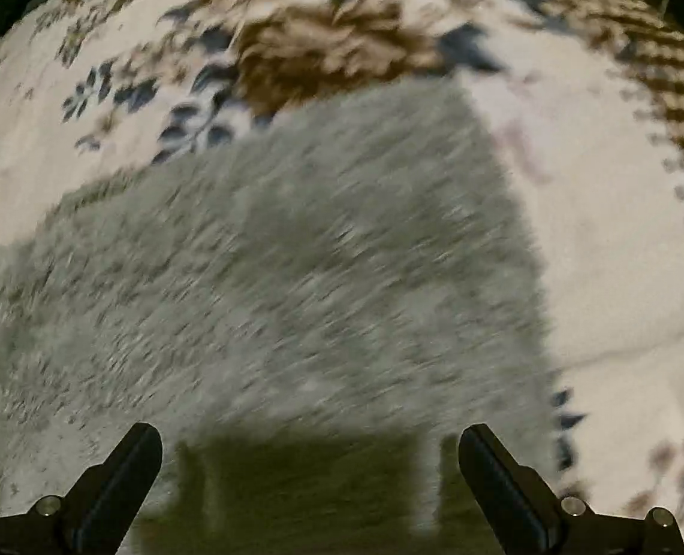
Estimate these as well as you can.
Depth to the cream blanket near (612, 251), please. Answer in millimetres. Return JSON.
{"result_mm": 184}
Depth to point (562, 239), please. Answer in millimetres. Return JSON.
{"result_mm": 189}
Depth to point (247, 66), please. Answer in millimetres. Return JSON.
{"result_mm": 249}
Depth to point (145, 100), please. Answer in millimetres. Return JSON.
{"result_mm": 267}
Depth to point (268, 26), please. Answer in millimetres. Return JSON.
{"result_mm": 255}
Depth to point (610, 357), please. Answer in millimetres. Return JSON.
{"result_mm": 189}
